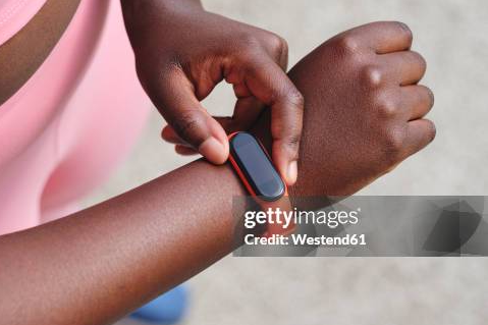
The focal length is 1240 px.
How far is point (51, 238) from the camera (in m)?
1.016
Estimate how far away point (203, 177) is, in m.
1.075
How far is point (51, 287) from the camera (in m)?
0.993
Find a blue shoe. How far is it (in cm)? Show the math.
Position in the image: (164, 308)
Opposite edges: (136, 319), (187, 296)
Apparent span = √((187 − 136)² + (319 − 296)²) = 56 px
Physical span ≈ 8.0 cm
Distance = focal length × physical span / apparent span = 1240 × 8.0 / 56 = 177.1 cm
